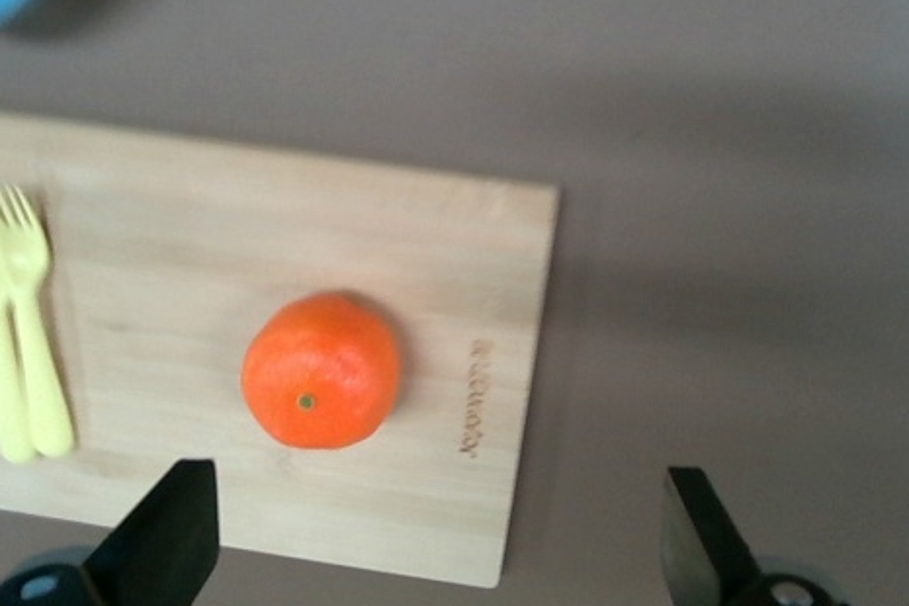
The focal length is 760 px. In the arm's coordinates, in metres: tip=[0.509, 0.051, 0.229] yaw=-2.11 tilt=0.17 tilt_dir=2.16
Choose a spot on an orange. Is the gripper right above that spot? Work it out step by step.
Orange: pixel (321, 366)
Where the gripper would land: (499, 240)
Gap right in the image ≈ -0.080 m
Gap up in the image ≈ -0.047 m
Image right, in the arm's axes = (cos(yaw), sin(yaw)) = (cos(-2.11), sin(-2.11)) = (-0.513, -0.858)
Image up, in the arm's axes = (-sin(yaw), cos(yaw)) = (0.858, -0.513)
Move = gap right × image right + gap up × image up = -0.080 × (-0.513, -0.858) + (-0.047) × (0.858, -0.513) = (0.001, 0.093) m
Target = tip + move = (0.509, 0.051) + (0.001, 0.093) = (0.510, 0.144) m
Distance to move = √(0.001² + 0.093²) = 0.093 m
Lined up (within 0.02 m)? 0.093 ≥ 0.02, so no
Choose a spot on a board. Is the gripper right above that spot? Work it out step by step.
Board: pixel (192, 235)
Where the gripper would land: (499, 240)
Gap right in the image ≈ -0.160 m
Gap up in the image ≈ 0.002 m
Image right, in the arm's axes = (cos(yaw), sin(yaw)) = (cos(-2.11), sin(-2.11)) = (-0.513, -0.858)
Image up, in the arm's axes = (-sin(yaw), cos(yaw)) = (0.858, -0.513)
Move = gap right × image right + gap up × image up = -0.160 × (-0.513, -0.858) + 0.002 × (0.858, -0.513) = (0.084, 0.136) m
Target = tip + move = (0.509, 0.051) + (0.084, 0.136) = (0.593, 0.187) m
Distance to move = √(0.084² + 0.136²) = 0.160 m
Lined up (within 0.02 m)? 0.160 ≥ 0.02, so no
